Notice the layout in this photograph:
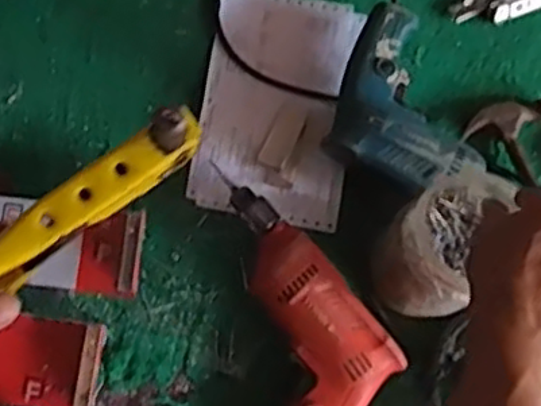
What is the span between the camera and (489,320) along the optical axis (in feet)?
1.796

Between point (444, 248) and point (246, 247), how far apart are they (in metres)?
0.180

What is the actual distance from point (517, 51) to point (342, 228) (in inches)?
10.65

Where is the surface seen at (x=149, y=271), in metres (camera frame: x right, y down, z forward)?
(-0.115, 0.064, 0.745)

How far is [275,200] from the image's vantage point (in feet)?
2.565

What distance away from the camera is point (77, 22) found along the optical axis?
79.2 cm

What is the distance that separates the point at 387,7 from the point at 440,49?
9.3cm

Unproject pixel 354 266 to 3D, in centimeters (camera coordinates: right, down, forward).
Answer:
(7.6, 5.9, 78.3)

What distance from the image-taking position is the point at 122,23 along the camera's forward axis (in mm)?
803

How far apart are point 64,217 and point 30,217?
19 millimetres

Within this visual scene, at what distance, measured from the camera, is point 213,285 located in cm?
75.1

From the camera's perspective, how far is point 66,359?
26.77 inches

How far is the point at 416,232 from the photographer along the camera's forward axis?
0.669 meters

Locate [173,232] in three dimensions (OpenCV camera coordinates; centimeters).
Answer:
(-9.4, 2.8, 75.8)

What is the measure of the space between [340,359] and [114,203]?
327mm

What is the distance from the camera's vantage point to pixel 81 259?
704mm

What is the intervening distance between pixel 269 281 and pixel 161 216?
127 millimetres

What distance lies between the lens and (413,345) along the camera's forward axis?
0.755 m
